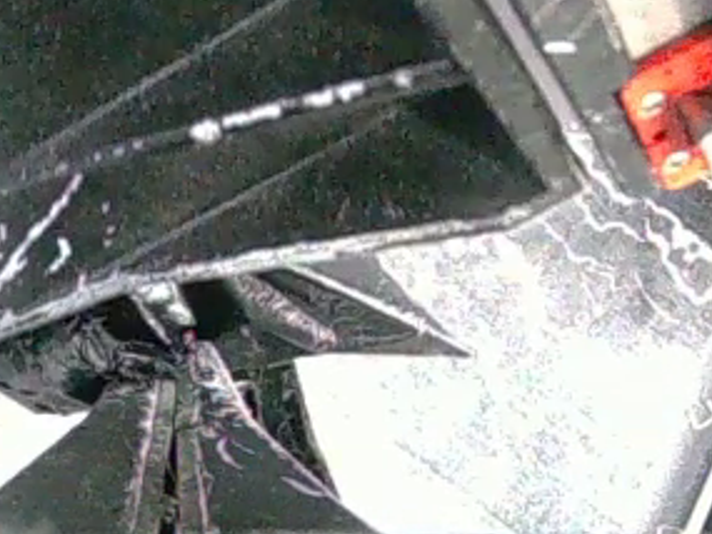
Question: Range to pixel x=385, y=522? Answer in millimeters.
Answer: It's 350 mm away.

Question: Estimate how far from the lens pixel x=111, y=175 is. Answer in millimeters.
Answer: About 96 mm.

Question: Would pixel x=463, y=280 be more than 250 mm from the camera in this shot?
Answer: yes

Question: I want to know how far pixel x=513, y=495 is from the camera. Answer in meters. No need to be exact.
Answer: It's about 0.38 m away.

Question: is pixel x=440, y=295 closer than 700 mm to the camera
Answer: yes

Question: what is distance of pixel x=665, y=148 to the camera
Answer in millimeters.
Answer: Close to 85 mm.

